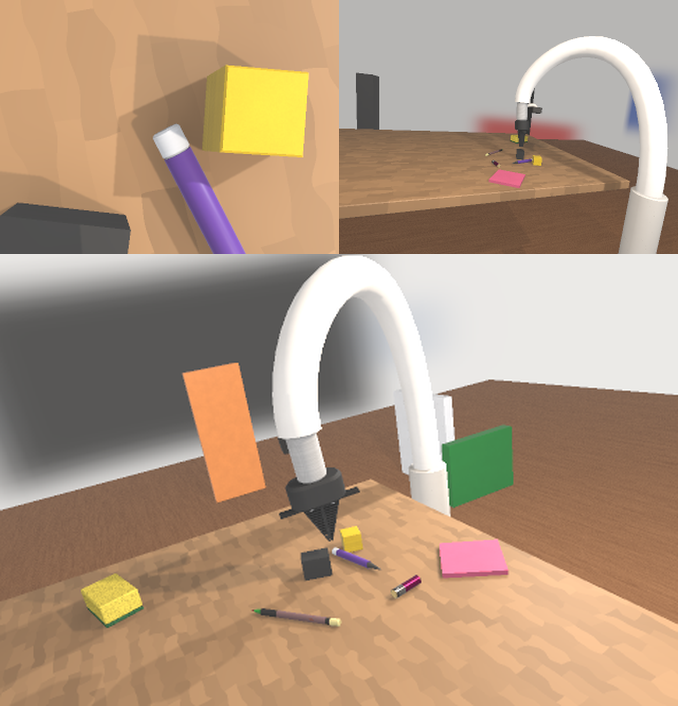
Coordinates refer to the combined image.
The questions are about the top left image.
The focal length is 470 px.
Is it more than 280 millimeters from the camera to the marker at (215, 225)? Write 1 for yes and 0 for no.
0

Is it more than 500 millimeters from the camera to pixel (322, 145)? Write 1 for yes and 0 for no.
0

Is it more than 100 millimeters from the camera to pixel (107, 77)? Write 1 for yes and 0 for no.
1

